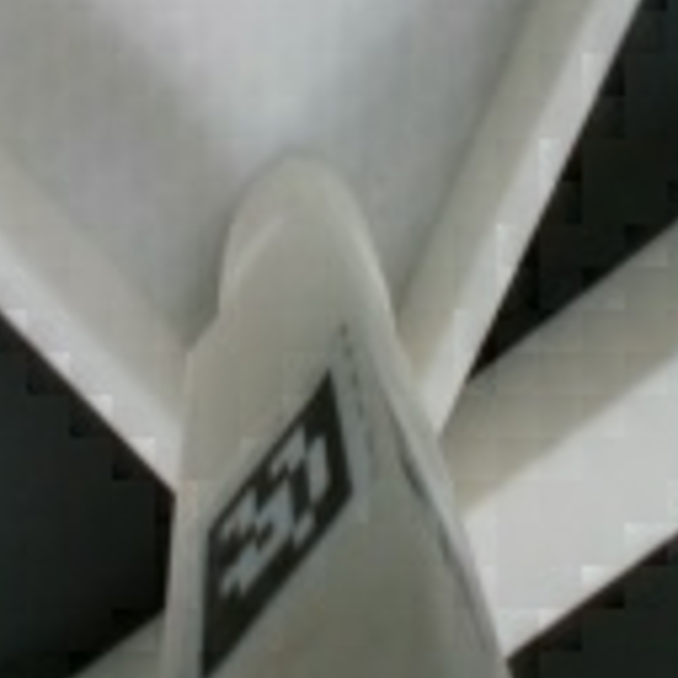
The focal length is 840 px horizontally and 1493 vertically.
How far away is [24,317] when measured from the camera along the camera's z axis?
0.152 metres

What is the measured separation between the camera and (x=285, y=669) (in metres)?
0.086

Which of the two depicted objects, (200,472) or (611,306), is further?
(611,306)

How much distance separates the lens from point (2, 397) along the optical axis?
178 mm

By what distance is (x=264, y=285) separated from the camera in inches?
5.79

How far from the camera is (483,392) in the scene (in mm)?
173

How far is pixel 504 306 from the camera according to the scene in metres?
0.185

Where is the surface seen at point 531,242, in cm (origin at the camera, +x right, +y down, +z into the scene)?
(4.2, -1.2, 18.3)

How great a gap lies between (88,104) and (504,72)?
8.4 cm

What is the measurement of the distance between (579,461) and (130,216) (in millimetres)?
93

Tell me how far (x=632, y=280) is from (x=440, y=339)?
1.56 inches

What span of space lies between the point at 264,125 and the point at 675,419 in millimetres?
86

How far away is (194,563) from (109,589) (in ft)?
0.288

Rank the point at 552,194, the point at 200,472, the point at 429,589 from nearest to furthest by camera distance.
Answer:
the point at 429,589
the point at 200,472
the point at 552,194

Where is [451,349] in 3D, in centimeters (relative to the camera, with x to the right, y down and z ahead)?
(2.2, 0.1, 16.6)

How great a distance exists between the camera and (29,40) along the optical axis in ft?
0.533

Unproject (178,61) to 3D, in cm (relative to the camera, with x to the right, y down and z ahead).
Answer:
(-3.2, -3.1, 16.6)

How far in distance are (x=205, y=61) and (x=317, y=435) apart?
0.246 feet

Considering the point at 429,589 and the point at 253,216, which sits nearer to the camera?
the point at 429,589

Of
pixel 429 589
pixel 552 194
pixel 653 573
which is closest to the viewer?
pixel 429 589

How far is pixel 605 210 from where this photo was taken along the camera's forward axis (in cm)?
18.3

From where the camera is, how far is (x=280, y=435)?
0.371 ft
